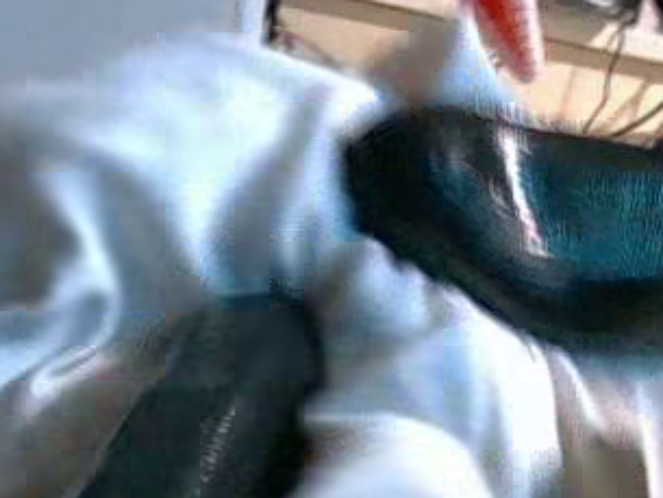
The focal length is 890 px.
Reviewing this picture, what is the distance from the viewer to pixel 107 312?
0.324ft

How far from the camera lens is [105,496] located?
0.066 m

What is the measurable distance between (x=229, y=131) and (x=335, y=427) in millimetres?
40

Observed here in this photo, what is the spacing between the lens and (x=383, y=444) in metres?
0.083

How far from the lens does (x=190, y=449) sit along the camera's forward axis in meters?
0.070

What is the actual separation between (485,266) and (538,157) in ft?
0.051

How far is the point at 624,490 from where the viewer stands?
0.298ft

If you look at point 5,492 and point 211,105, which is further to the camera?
point 211,105

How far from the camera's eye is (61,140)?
0.106 meters

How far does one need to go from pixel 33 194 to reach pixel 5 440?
0.028 m

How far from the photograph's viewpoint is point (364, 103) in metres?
0.115

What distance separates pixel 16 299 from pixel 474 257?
0.051 m

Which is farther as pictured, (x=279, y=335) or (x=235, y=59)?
(x=235, y=59)

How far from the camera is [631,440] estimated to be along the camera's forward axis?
94 mm

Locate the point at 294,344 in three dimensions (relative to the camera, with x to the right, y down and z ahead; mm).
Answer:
(-4, 10, 94)

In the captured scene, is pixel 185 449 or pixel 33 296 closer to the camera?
pixel 185 449

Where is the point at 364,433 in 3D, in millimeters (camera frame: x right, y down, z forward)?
(3, 18, 85)

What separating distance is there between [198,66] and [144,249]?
1.12 inches

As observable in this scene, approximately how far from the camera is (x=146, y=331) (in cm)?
9.7

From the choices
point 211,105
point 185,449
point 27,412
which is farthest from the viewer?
point 211,105

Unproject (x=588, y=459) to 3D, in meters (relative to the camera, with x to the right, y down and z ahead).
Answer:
(0.028, 0.023, 0.094)

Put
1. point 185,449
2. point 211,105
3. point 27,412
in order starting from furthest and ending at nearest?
point 211,105 > point 27,412 > point 185,449

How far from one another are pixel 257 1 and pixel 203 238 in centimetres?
21.1
